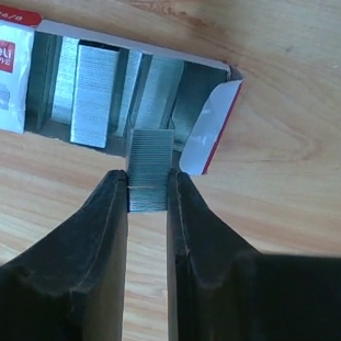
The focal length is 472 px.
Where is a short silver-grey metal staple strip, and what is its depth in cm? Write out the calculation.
Pixel: (149, 158)
Endpoints: (148, 211), (151, 129)
Size in pixels = sqrt((151 - 148)^2 + (211 - 129)^2) = 82 px
True size ≈ 2.5 cm
Depth = focal length * true size / size in pixels = 472 * 2.5 / 82 = 14.4 cm
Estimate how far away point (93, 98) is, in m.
0.148
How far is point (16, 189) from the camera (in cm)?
18.5
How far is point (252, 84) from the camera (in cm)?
14.9
